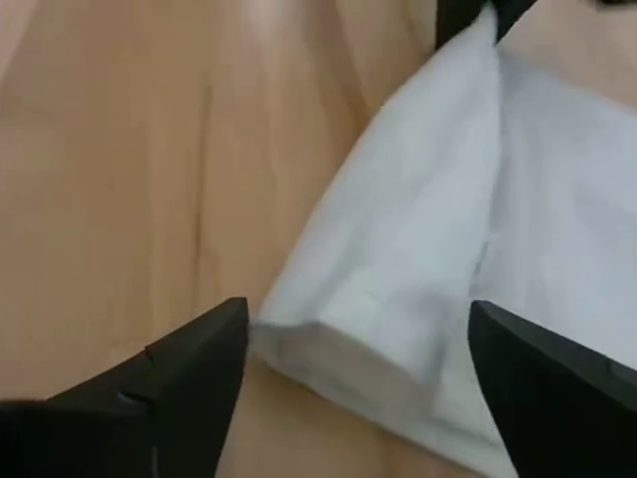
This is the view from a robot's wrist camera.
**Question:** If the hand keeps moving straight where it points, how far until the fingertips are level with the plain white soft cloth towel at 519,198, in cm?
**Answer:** 8.9

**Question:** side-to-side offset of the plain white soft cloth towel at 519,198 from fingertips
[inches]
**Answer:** 3.0 to the right

